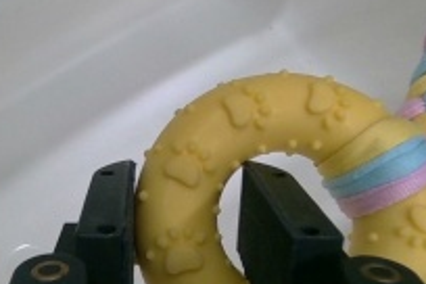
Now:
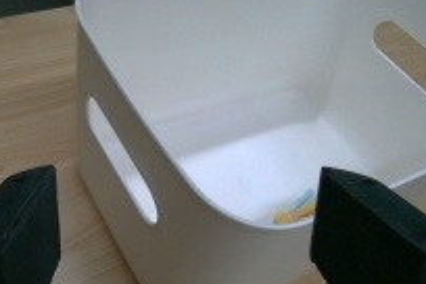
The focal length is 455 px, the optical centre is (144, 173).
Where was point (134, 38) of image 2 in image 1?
out of view
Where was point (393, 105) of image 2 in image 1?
[400, 6]
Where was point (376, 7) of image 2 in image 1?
out of view
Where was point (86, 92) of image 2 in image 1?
out of view
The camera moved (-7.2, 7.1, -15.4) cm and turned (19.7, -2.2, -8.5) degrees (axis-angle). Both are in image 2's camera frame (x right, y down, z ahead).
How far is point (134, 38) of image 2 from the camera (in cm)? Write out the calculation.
In image 1: out of view, so can't triangulate
Depth by eye ≈ 30.5 cm
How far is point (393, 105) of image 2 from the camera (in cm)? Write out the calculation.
In image 1: (400, 6)
Lens distortion: small
With the camera's turn undone = (400, 6) rotated by (-19.7, 2.2, 8.5) degrees = (420, 206)
Parallax in y = 206 − 105 = 101 px
Pixels from centre = 206 − 173 = 33 px
Depth = (focal length × move down − pixels from centre × move ahead) / parallax = (455 × 7.1 − 33 × (-15.4)) / 101 = (3230.5 − (-508.2)) / 101 = 3738.7 / 101 = 37.0 cm
